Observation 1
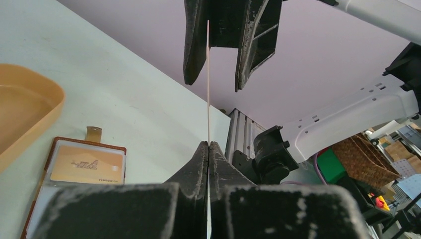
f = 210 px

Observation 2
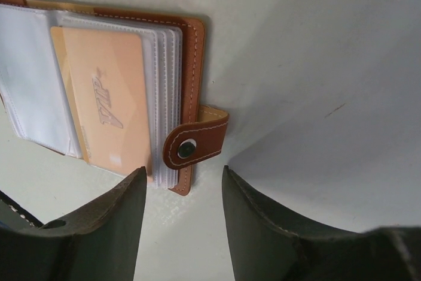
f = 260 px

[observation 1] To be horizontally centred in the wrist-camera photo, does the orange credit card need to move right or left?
right
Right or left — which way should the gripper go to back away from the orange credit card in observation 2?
right
